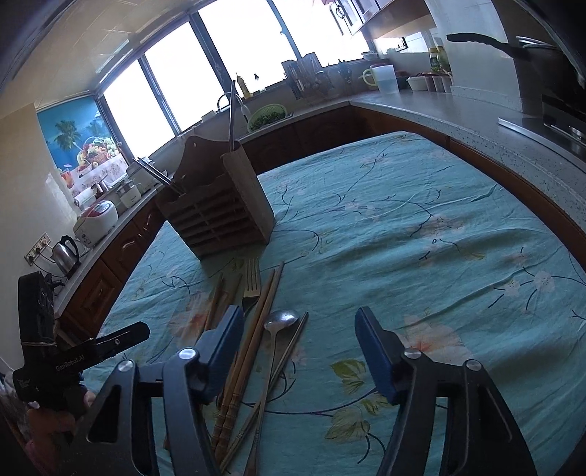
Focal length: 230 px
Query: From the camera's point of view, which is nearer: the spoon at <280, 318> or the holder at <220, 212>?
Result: The spoon.
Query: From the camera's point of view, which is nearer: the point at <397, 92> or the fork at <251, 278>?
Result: The fork at <251, 278>.
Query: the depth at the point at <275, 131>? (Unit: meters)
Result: 1.132 m.
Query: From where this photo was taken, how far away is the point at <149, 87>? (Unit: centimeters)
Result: 141.1 cm.
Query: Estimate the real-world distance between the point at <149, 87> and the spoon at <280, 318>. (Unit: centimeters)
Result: 252.5 cm.
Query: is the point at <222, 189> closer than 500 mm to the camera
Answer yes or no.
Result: Yes.
